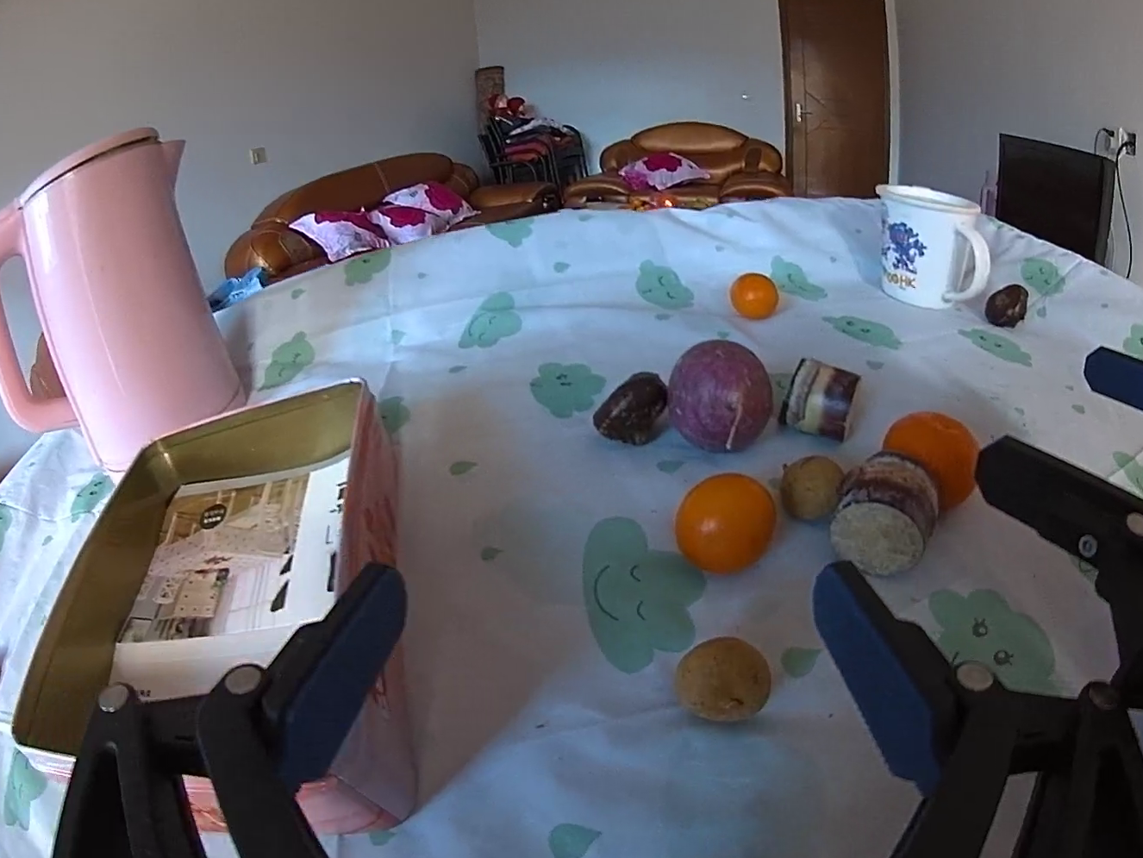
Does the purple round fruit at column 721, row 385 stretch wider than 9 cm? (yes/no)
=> no
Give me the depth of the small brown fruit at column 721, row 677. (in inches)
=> 5.1
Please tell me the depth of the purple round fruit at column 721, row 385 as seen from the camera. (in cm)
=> 21.9
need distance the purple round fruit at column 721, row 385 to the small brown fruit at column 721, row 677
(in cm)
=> 12.4
